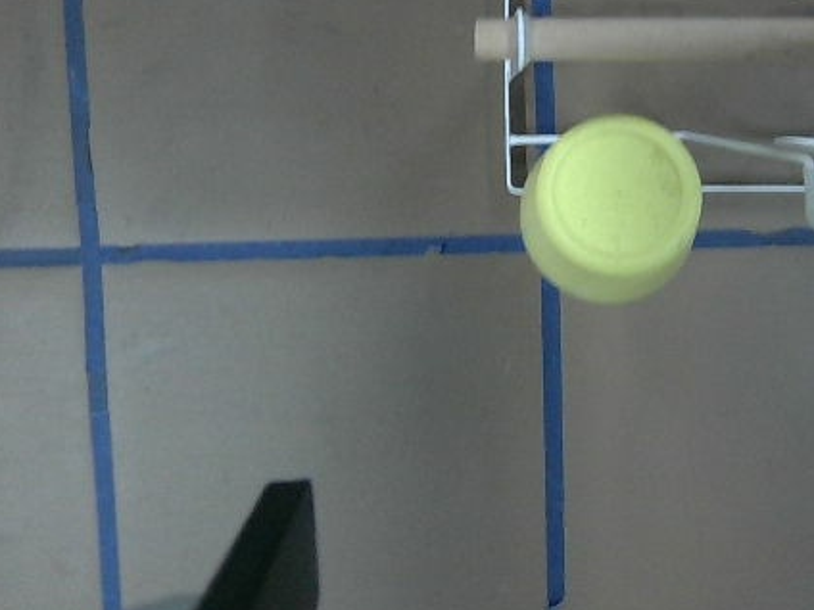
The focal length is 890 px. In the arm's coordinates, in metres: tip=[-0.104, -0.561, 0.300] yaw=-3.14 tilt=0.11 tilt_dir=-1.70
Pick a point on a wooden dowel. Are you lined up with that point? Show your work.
Wooden dowel: at (555, 39)
Spot straight below the gripper: (531, 286)
Gap right in the picture ≈ 0.005 m
Gap up in the picture ≈ 0.101 m
Picture right, in the arm's axes = (cos(yaw), sin(yaw)) = (cos(-3.14), sin(-3.14)) = (-1.000, -0.002)
Picture up, in the arm's axes = (-sin(yaw), cos(yaw)) = (0.002, -1.000)
Move = gap right × picture right + gap up × picture up = 0.005 × (-1.000, -0.002) + 0.101 × (0.002, -1.000) = (-0.005, -0.101) m
Goal = tip + move = (-0.104, -0.561) + (-0.005, -0.101) = (-0.109, -0.662) m
Distance to move = √((-0.005)² + (-0.101)²) = 0.101 m
Lined up (within 0.02 m)? 0.101 ≥ 0.02, so no
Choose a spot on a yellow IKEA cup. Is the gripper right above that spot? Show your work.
Yellow IKEA cup: at (611, 208)
Spot straight below the gripper: (531, 286)
Gap right in the picture ≈ 0.024 m
Gap up in the picture ≈ 0.046 m
Picture right, in the arm's axes = (cos(yaw), sin(yaw)) = (cos(-3.14), sin(-3.14)) = (-1.000, -0.002)
Picture up, in the arm's axes = (-sin(yaw), cos(yaw)) = (0.002, -1.000)
Move = gap right × picture right + gap up × picture up = 0.024 × (-1.000, -0.002) + 0.046 × (0.002, -1.000) = (-0.024, -0.046) m
Goal = tip + move = (-0.104, -0.561) + (-0.024, -0.046) = (-0.128, -0.607) m
Distance to move = √((-0.024)² + (-0.046)²) = 0.052 m
Lined up (within 0.02 m)? 0.052 ≥ 0.02, so no
